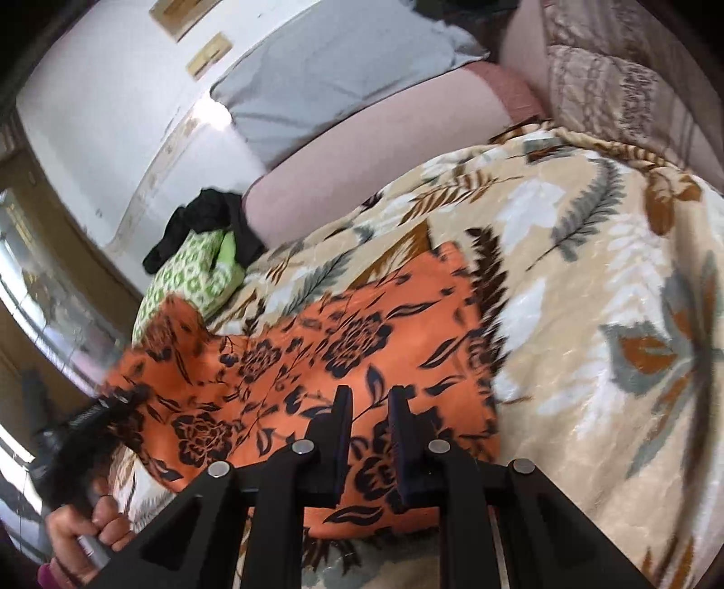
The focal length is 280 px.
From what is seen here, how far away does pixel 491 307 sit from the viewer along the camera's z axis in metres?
0.222

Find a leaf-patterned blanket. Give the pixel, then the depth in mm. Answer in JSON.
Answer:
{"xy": [588, 271], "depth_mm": 177}

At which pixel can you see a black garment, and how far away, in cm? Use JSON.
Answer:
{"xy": [203, 222], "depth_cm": 63.5}

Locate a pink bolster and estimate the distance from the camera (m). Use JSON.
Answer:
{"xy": [362, 150], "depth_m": 0.483}

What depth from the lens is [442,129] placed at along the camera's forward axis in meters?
0.423

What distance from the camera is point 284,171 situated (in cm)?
57.3

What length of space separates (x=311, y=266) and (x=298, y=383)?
0.997ft

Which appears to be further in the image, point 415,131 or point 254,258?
point 254,258

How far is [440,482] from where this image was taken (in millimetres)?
63

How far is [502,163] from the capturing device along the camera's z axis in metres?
0.362

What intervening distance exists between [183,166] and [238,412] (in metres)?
0.953

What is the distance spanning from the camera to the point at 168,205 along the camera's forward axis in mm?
840

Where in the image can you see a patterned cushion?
(610, 81)

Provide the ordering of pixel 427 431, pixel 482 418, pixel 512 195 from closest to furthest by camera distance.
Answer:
pixel 427 431 → pixel 482 418 → pixel 512 195

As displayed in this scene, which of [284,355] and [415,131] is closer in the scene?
[284,355]

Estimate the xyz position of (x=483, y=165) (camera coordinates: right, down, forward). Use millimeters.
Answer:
(198, -259, 390)

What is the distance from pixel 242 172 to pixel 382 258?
71.2cm

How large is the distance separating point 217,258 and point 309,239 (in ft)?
0.866

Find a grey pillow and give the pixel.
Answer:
(340, 68)

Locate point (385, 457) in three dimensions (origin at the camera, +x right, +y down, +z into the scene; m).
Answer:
(0.012, 0.090, 0.164)

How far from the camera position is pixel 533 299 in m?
0.199

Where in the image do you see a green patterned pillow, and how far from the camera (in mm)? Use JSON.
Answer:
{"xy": [195, 276], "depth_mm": 550}

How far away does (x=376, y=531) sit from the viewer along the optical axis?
0.424ft
